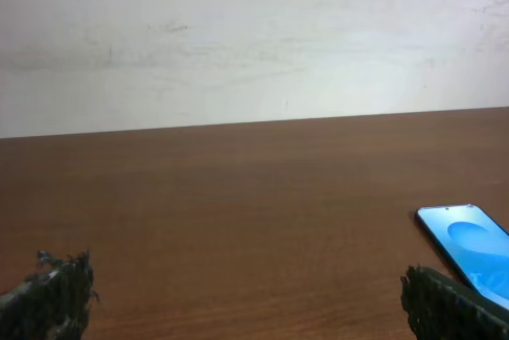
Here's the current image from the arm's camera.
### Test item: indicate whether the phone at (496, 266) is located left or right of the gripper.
right

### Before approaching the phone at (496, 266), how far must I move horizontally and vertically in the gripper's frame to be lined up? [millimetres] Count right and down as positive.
(225, 152)

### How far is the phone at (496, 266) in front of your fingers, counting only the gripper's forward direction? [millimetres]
168

